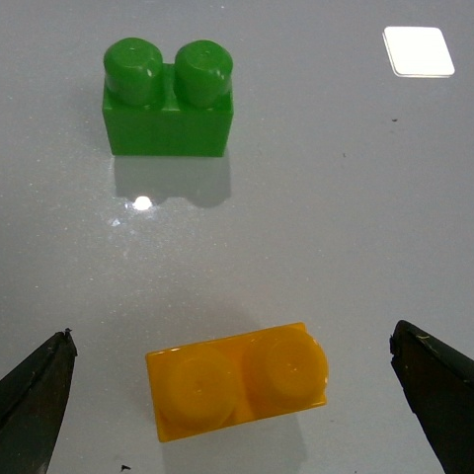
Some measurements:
How long does the whole block at (238, 380) measure from end to end? In metres, please. Answer in JSON.
Answer: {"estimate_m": 0.060}
Please report the distance between the lens and the whole block at (238, 380). In metres, please. Answer in JSON.
Answer: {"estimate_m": 0.133}
gripper aperture needed for the whole block at (238, 380)? In metres, please. Answer in JSON.
Answer: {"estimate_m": 0.030}
